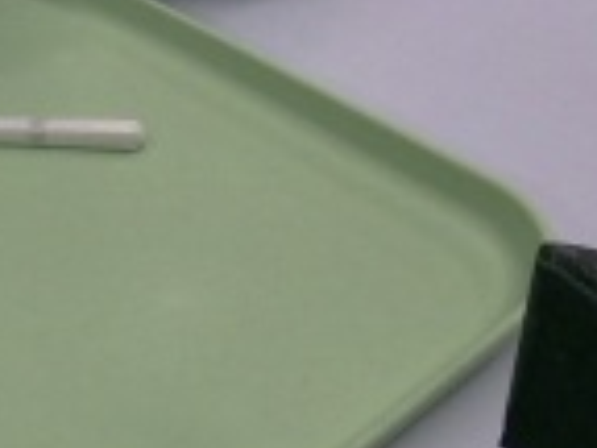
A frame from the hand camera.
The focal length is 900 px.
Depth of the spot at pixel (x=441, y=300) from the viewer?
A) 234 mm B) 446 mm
A
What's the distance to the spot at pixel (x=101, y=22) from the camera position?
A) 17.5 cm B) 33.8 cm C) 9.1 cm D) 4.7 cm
B
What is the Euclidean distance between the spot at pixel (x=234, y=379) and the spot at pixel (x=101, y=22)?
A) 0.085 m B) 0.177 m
B
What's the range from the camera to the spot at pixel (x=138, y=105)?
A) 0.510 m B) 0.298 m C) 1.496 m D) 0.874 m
B
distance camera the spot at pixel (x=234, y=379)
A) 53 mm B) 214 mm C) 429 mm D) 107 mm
B
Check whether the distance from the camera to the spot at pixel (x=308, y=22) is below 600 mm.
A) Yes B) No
A
